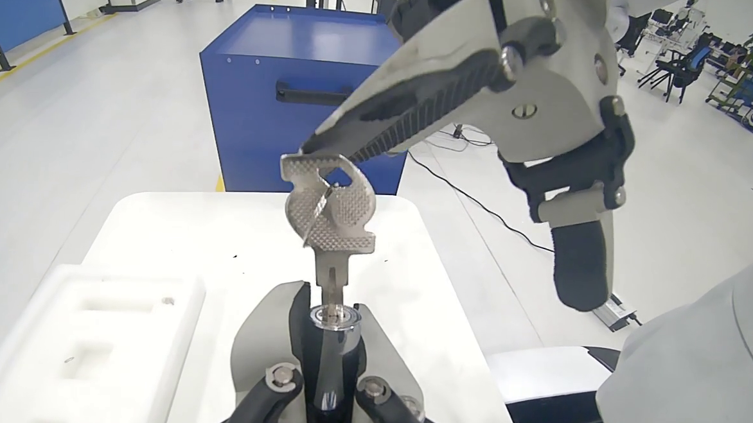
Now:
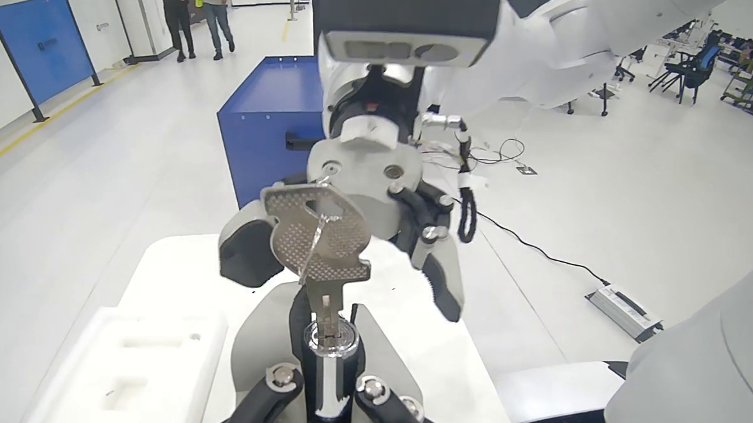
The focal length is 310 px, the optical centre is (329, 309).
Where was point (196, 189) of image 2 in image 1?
[173, 150]
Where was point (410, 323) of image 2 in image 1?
[402, 297]
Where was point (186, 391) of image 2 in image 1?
[157, 361]
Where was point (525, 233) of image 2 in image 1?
[511, 218]
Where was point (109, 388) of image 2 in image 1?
[68, 355]
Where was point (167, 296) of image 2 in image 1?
[137, 256]
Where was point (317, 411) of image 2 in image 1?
moved
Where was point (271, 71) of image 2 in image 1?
[261, 19]
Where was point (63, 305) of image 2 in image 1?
[25, 268]
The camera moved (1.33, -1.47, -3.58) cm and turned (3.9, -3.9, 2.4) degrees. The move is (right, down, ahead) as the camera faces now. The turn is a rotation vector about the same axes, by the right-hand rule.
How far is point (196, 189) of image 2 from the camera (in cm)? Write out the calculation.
Match in image 1: (173, 150)
Lens distortion: small
Corrected for the turn = (173, 150) rotated by (-3.9, 3.9, -2.4) degrees = (197, 186)
Disparity in y = 186 - 189 = -3 px, too small to triangulate
Estimated depth ≈ 200.7 cm
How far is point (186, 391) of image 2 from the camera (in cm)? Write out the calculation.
Match in image 1: (157, 361)
Lens distortion: small
Corrected for the turn = (157, 361) rotated by (-3.9, 3.9, -2.4) degrees = (184, 387)
Disparity in y = 387 - 391 = -4 px, too small to triangulate
Estimated depth ≈ 39.2 cm
